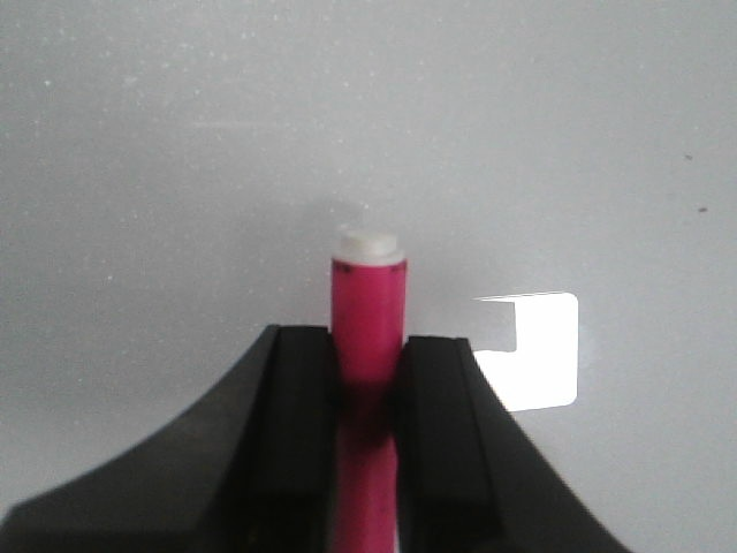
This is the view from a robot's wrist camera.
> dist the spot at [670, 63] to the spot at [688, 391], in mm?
77 mm.
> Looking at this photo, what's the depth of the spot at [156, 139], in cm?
11.3 cm.
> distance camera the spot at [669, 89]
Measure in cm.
12.3 cm.
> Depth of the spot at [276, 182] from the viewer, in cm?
11.8 cm.
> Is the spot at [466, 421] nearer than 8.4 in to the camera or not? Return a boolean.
True
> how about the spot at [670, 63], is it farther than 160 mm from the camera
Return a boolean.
False
